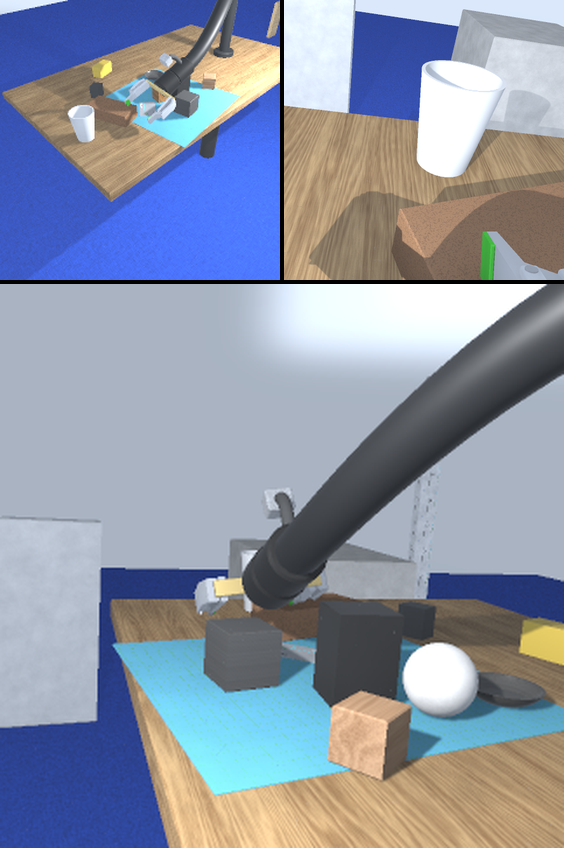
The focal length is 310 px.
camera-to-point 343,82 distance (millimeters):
1347
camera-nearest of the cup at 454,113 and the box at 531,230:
box
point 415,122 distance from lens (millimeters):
367
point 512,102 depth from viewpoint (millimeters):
1252
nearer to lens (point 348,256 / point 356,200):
point 348,256
